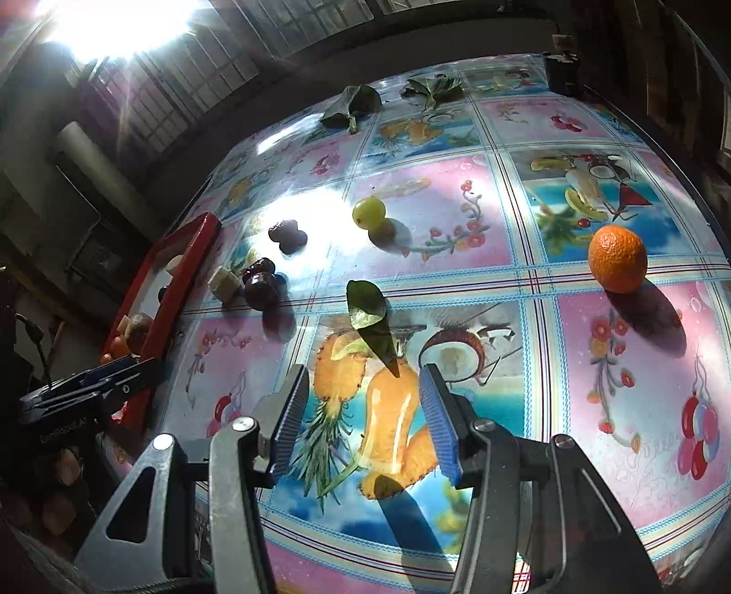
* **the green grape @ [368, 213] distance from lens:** 19.7 cm.
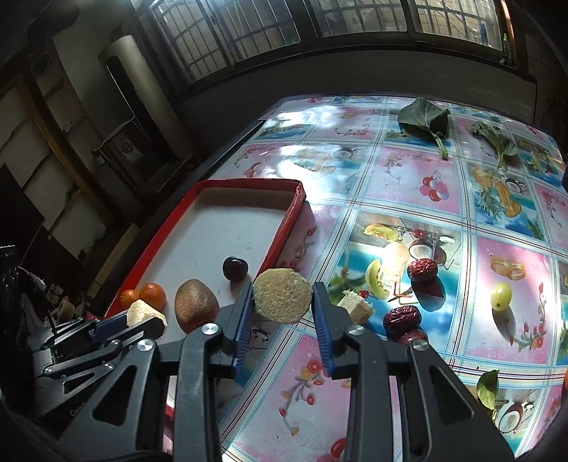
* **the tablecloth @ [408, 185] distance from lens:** 23.9 cm.
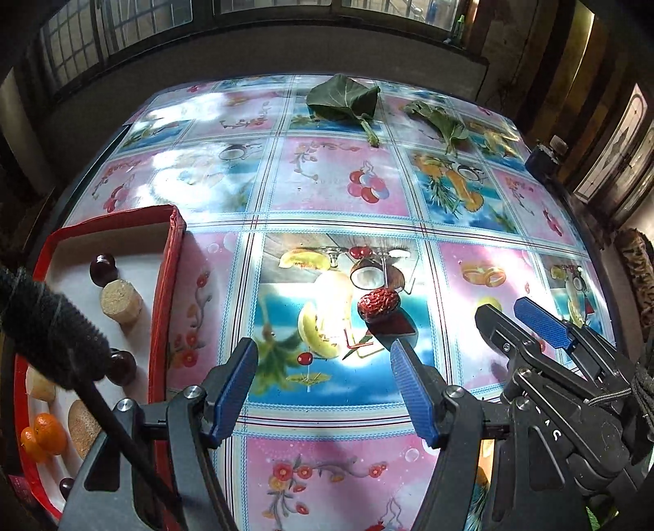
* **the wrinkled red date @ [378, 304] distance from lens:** 15.3 cm.
